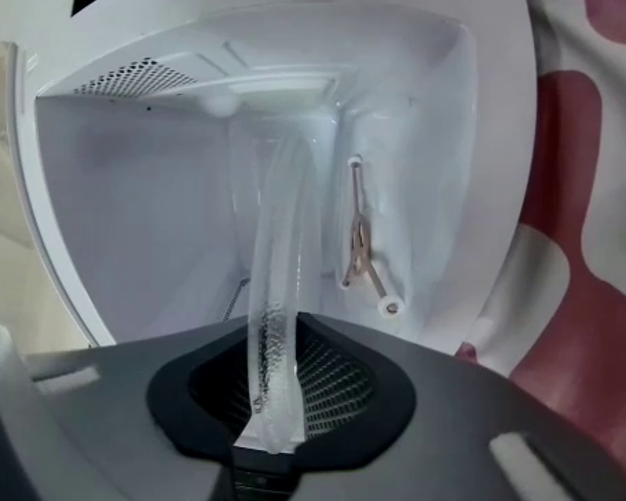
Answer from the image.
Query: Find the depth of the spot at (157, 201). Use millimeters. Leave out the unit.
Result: 143
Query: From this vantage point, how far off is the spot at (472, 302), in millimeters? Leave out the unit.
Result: 83
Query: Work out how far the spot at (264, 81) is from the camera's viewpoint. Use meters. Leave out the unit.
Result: 0.091
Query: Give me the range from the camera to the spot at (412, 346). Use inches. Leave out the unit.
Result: 3.2
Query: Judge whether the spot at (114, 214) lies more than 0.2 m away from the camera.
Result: No
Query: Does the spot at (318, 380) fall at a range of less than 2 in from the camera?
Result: No
